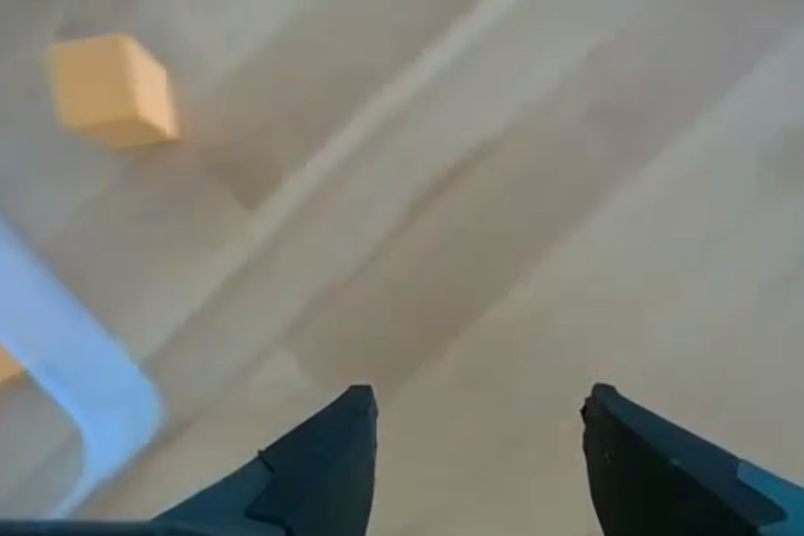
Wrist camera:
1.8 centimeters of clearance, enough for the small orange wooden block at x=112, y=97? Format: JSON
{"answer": false}
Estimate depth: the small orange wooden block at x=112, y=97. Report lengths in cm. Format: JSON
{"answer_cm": 20.0}
